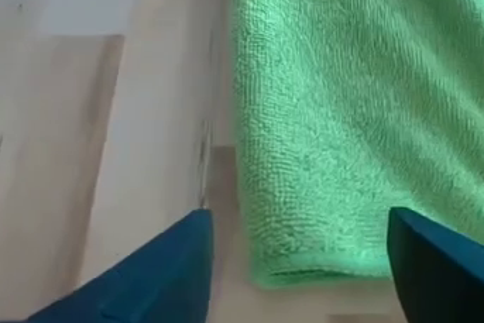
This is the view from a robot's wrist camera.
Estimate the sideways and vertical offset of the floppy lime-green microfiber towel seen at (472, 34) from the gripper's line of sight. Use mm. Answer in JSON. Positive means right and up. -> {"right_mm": 85, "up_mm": 32}
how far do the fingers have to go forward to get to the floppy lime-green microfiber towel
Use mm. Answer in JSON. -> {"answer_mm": 113}
